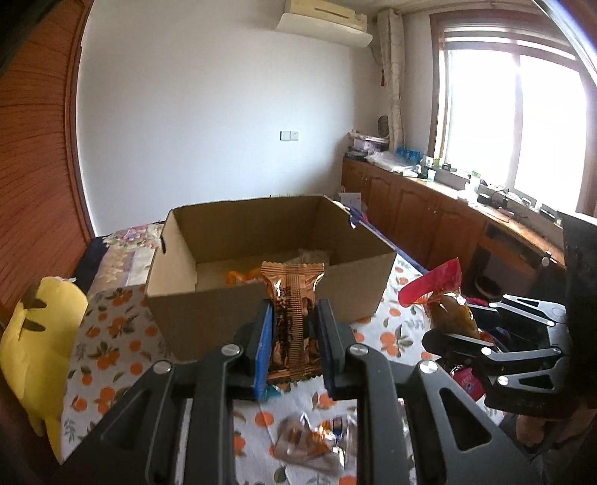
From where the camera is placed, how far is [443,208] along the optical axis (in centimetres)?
123.5

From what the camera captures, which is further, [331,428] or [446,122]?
[446,122]

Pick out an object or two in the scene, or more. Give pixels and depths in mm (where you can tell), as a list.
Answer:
- pale wrapped snack (311, 257): 402 mm
- orange-print cloth (111, 335): 250 mm
- yellow plush toy (37, 335)
- open cardboard box (218, 317): 223 mm
- orange packet (238, 277)
- copper-orange foil snack packet (293, 317): 114 mm

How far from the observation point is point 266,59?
143.7 cm

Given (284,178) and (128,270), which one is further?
(284,178)

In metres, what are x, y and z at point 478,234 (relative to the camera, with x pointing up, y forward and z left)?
(0.072, 1.011, -1.042)

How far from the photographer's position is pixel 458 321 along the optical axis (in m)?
0.125

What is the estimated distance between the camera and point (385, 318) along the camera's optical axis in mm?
337

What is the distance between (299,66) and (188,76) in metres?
0.950

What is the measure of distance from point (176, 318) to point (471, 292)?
1626 millimetres

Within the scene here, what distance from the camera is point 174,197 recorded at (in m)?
1.753

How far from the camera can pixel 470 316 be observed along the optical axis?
12.3 cm

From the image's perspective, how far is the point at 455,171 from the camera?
143.3 centimetres

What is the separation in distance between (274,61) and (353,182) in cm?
135.5

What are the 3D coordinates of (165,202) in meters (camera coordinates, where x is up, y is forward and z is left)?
(0.387, 1.737, 1.140)

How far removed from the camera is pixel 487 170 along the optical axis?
4.086 feet

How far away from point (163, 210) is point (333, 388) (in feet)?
6.889

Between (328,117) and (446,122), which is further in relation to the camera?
(328,117)
